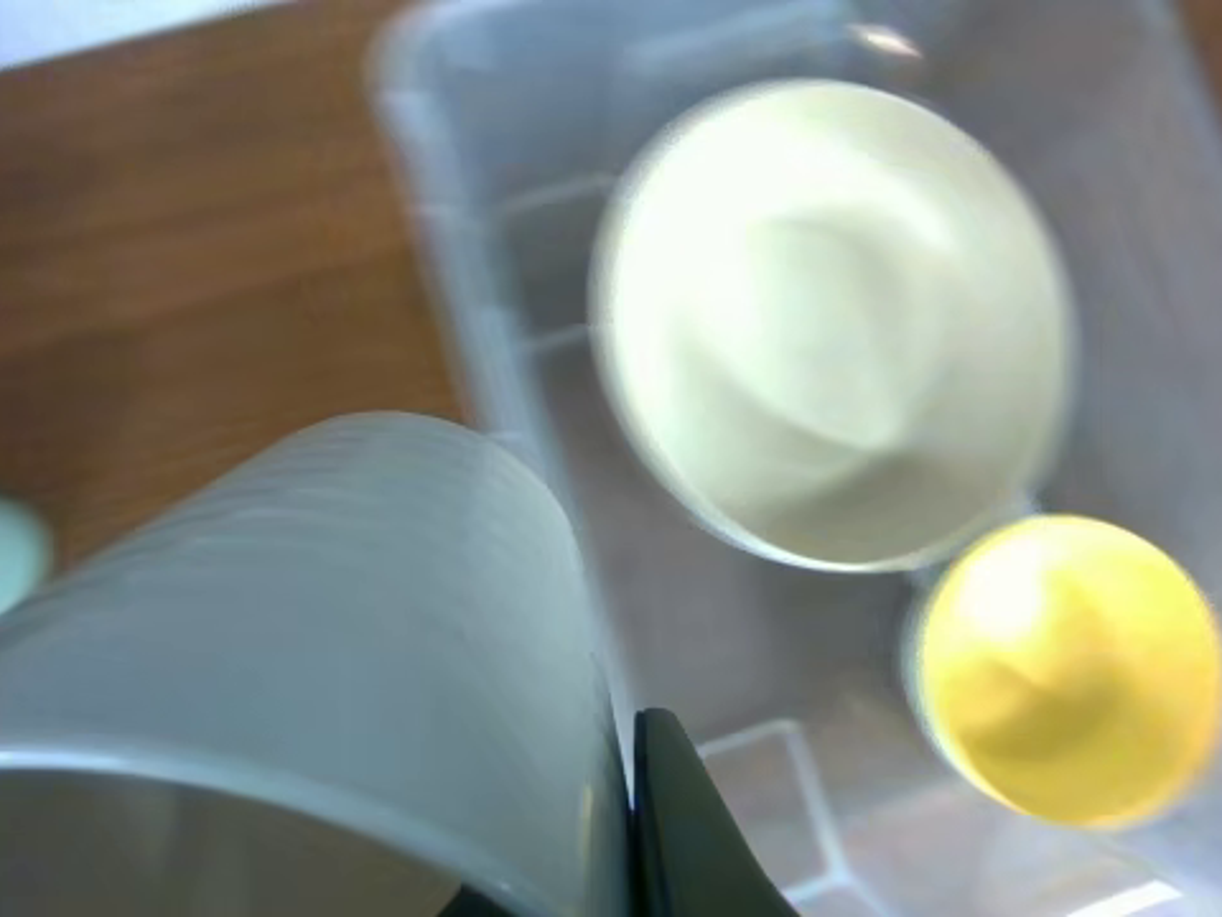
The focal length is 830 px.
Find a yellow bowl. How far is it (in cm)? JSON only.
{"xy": [1067, 653], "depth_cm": 37.0}
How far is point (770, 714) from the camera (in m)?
0.39
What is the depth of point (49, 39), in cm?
41.5
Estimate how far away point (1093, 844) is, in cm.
38.5
